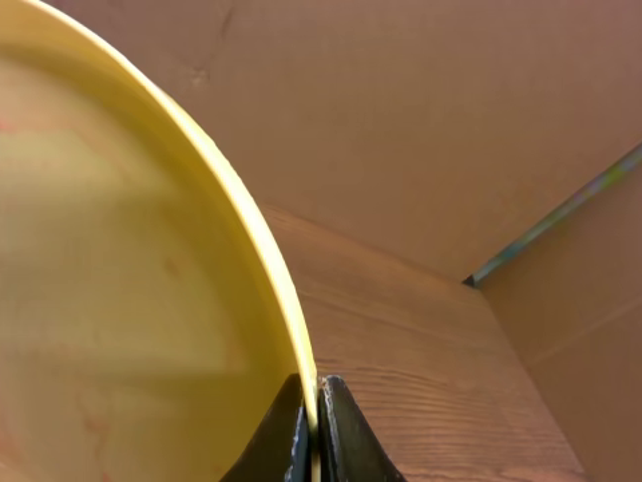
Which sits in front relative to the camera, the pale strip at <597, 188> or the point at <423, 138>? point at <423, 138>
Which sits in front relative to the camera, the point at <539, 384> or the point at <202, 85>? point at <202, 85>
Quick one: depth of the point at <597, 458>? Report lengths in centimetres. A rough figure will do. 68
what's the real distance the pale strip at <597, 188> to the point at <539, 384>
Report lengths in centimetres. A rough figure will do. 37
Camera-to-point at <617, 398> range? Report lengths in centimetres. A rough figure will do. 68
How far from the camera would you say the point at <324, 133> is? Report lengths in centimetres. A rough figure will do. 61
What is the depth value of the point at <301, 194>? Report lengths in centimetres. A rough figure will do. 67
